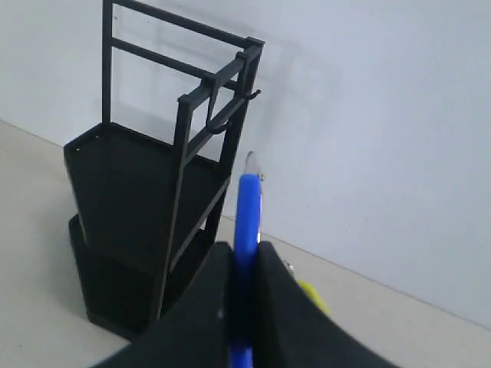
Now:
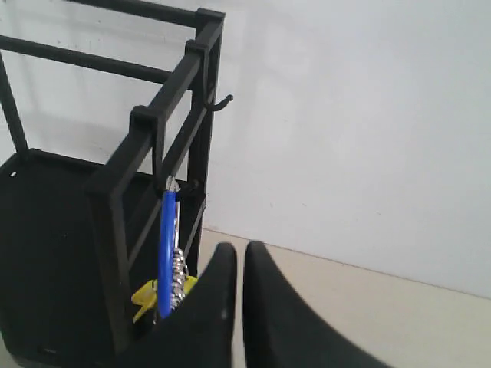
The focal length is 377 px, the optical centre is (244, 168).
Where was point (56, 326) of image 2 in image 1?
[117, 228]
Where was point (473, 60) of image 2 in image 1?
[440, 101]
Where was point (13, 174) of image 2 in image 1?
[97, 136]
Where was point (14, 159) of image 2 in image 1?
[99, 127]
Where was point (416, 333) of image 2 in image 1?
[384, 326]
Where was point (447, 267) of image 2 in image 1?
[420, 279]
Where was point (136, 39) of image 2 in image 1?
[201, 56]
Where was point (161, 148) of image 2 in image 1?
[214, 101]
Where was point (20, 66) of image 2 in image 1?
[114, 65]
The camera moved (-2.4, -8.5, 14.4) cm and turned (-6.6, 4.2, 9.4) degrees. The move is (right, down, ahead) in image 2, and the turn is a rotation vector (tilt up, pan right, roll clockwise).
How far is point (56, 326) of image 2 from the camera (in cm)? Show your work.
In image 1: (117, 228)
Lens distortion: small
Without the rotation = (117, 228) rotated by (6.6, -4.2, -9.4) degrees = (96, 208)
Parallax in y = 208 − 326 = -118 px
Pixels from centre = 208 − 168 = 40 px
Depth = (focal length × move down − pixels from centre × move ahead) / parallax = (377 × (-8.5) − 40 × 14.4) / (-118) = (-3204.5 − 576) / (-118) = -3780.5 / (-118) = 32.0 cm
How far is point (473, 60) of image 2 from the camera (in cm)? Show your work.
In image 1: (440, 101)
Lens distortion: small
Without the rotation = (440, 101) rotated by (6.6, -4.2, -9.4) degrees = (395, 29)
Parallax in x = 395 − 473 = -78 px
Pixels from centre = 395 − 244 = 151 px
Depth = (focal length × move right − pixels from centre × move ahead) / parallax = (377 × (-2.4) − 151 × 14.4) / (-78) = (-904.8 − 2174.4) / (-78) = -3079.2 / (-78) = 39.5 cm
